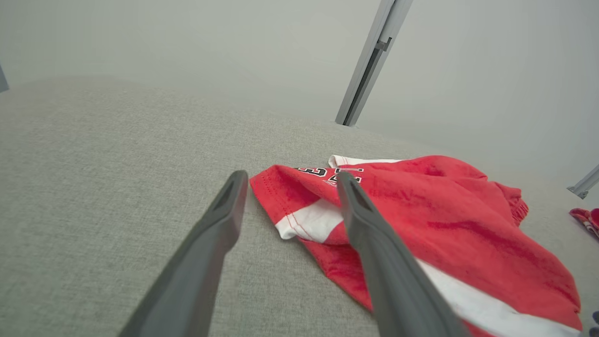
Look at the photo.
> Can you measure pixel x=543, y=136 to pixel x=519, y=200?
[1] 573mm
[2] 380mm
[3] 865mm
3
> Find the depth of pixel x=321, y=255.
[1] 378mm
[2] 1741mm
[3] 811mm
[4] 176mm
4
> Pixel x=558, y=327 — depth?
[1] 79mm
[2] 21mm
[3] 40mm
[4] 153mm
4
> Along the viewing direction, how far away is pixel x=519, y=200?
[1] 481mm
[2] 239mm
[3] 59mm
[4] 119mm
2
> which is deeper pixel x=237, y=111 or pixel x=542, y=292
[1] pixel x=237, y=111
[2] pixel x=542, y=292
1
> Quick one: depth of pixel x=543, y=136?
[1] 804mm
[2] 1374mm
1
